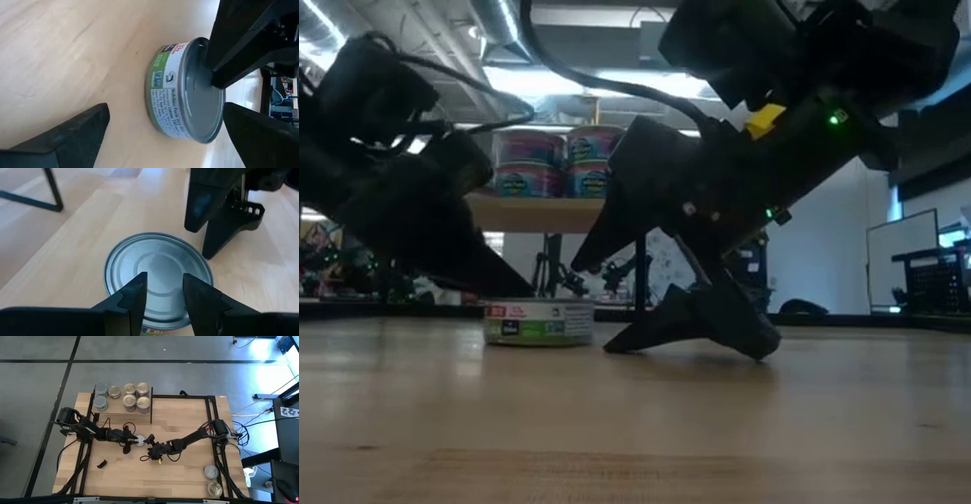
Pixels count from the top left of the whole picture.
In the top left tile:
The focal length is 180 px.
The surface at 239,68 appears at a camera distance of 14 cm.
The tin located at 186,91 sits 12 cm from the camera.
The camera sees the surface at 151,148 at a depth of 13 cm.
The camera is separated from the surface at 159,82 by 12 cm.
From the viewpoint of this photo, the surface at 99,69 is 10 cm away.
Relative to the camera, the surface at 24,72 sits at a depth of 7 cm.
